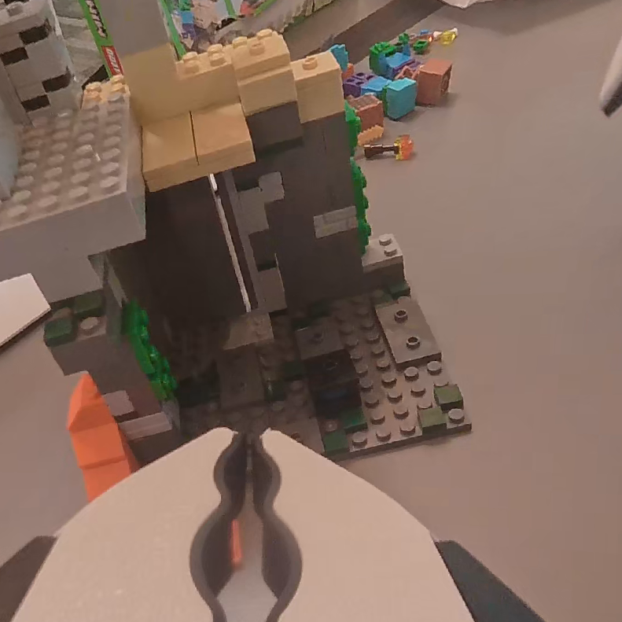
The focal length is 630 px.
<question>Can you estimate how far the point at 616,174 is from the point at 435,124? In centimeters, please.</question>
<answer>10.4 centimeters.</answer>
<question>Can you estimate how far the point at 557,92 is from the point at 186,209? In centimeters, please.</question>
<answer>23.6 centimeters.</answer>
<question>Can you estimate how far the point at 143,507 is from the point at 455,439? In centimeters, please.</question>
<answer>13.6 centimeters.</answer>
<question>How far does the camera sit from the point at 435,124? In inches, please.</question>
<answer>15.1 inches.</answer>
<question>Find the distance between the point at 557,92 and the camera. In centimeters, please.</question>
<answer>38.5 centimeters.</answer>
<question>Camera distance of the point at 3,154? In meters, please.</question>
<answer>0.178 meters.</answer>
